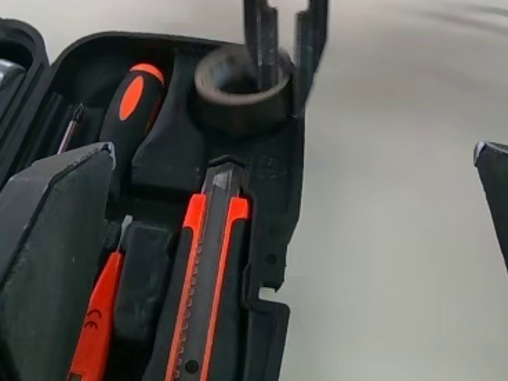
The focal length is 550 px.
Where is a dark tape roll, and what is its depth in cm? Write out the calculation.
Location: (235, 111)
Opposite edges: (196, 91), (290, 91)
Span in the image = 290 - 196 = 94 px
Real span ≈ 4.7 cm
Distance = focal length · real span / span in the image = 550 · 4.7 / 94 = 27.5 cm
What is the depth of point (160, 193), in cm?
25.9
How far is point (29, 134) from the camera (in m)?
0.267
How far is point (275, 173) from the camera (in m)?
0.264
